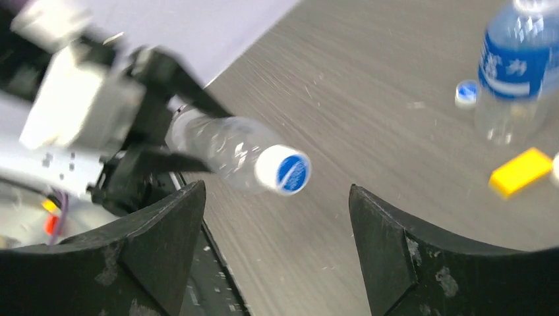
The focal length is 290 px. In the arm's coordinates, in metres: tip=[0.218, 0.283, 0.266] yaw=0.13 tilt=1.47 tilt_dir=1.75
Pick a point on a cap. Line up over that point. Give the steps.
Cap: pixel (282, 168)
Where the gripper would land: (375, 274)
Error right in the image ≈ -0.005 m
Error up in the image ≈ 0.025 m
Image right, in the arm's axes = (cos(yaw), sin(yaw)) = (cos(0.13), sin(0.13)) = (0.992, 0.130)
Image up, in the arm's axes = (-sin(yaw), cos(yaw)) = (-0.130, 0.992)
Move = error right · image right + error up · image up = -0.005 · (0.992, 0.130) + 0.025 · (-0.130, 0.992) = (-0.008, 0.024) m
Goal = tip + move = (0.218, 0.283) + (-0.008, 0.024) = (0.210, 0.307) m
Distance to move = √((-0.008)² + 0.024²) = 0.025 m
Lined up before moving (within 0.02 m)? 0.025 ≥ 0.02, so no
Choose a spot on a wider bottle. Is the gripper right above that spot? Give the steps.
Wider bottle: pixel (241, 149)
Where the gripper would land: (375, 274)
Error right in the image ≈ -0.042 m
Error up in the image ≈ 0.055 m
Image right, in the arm's axes = (cos(yaw), sin(yaw)) = (cos(0.13), sin(0.13)) = (0.992, 0.130)
Image up, in the arm's axes = (-sin(yaw), cos(yaw)) = (-0.130, 0.992)
Move = error right · image right + error up · image up = -0.042 · (0.992, 0.130) + 0.055 · (-0.130, 0.992) = (-0.049, 0.049) m
Goal = tip + move = (0.218, 0.283) + (-0.049, 0.049) = (0.169, 0.332) m
Distance to move = √((-0.049)² + 0.049²) = 0.069 m
Lined up (within 0.02 m)? 0.069 ≥ 0.02, so no
